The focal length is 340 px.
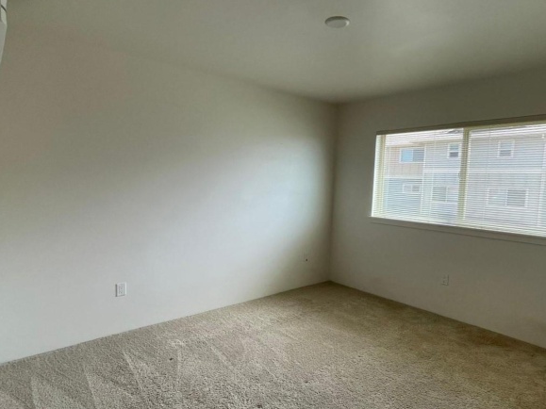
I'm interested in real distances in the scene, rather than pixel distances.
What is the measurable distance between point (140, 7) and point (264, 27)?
78cm

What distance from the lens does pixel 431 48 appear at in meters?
2.49

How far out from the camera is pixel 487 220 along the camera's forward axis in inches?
125

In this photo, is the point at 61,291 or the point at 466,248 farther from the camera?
the point at 466,248

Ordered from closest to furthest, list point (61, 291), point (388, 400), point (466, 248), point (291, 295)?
point (388, 400)
point (61, 291)
point (466, 248)
point (291, 295)

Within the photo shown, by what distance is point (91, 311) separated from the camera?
2.94m

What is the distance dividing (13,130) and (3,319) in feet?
4.48

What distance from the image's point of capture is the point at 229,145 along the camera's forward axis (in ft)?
11.9

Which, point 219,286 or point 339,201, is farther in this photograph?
point 339,201

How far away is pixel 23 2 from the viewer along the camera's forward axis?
2.17m

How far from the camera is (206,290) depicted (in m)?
3.62

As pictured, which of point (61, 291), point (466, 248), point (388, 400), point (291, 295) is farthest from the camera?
point (291, 295)

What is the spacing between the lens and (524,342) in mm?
2916

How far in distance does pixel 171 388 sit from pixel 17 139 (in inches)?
81.0

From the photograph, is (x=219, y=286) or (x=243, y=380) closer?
(x=243, y=380)

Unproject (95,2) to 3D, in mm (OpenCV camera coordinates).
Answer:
(-1070, -1233, 2126)

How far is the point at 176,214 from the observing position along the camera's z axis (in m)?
3.35

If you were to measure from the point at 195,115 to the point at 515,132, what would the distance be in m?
3.03

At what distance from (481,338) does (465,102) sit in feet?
7.47

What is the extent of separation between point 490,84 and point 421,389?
2.75m

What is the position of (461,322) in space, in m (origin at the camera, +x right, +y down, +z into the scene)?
(1.94, 1.21, 3.33)

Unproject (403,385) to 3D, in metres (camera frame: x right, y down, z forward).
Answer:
(0.91, 1.26, 2.28)

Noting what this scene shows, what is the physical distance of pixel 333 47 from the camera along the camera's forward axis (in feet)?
8.42
